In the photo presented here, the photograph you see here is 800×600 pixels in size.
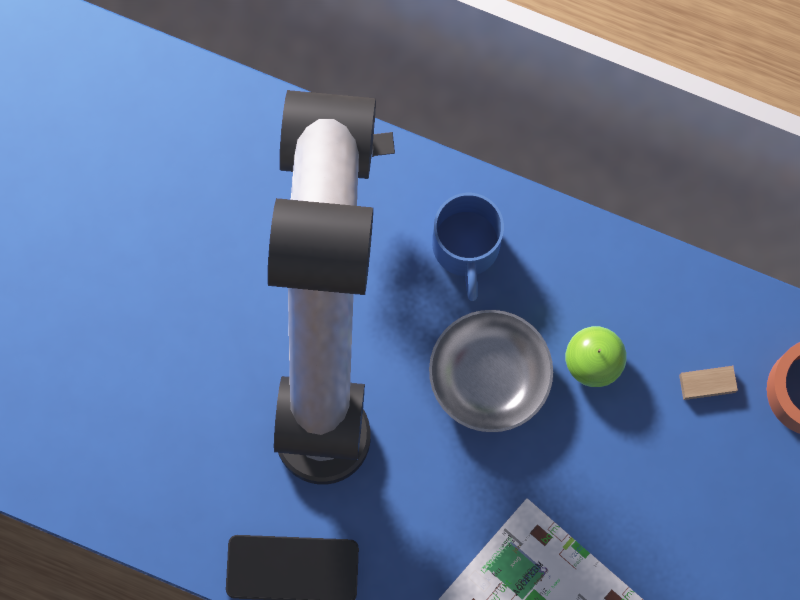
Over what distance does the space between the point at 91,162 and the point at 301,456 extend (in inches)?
16.37

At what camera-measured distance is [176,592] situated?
2971 millimetres

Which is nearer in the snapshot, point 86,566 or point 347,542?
point 347,542

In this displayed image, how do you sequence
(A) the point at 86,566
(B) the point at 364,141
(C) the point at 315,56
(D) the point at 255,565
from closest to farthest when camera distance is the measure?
1. (B) the point at 364,141
2. (D) the point at 255,565
3. (C) the point at 315,56
4. (A) the point at 86,566

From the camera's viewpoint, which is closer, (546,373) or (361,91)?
(546,373)

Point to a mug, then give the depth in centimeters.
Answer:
(467,237), 241.3 centimeters

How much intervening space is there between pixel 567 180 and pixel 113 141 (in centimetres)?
65.1

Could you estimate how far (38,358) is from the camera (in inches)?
93.88

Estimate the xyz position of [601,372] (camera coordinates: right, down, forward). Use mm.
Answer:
(217, 78, 2331)

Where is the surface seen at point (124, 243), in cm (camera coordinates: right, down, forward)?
(-30.8, -6.3, 241.2)

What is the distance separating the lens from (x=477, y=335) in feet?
7.820

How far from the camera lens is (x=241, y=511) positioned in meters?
2.352

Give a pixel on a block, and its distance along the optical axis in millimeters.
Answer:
[708,382], 2370 millimeters

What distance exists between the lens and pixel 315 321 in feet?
6.491

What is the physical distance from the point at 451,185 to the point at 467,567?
42.9 cm

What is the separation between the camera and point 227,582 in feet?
7.638

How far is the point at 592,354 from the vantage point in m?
2.329

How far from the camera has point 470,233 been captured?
241.4 cm

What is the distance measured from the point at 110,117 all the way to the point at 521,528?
65.3 centimetres
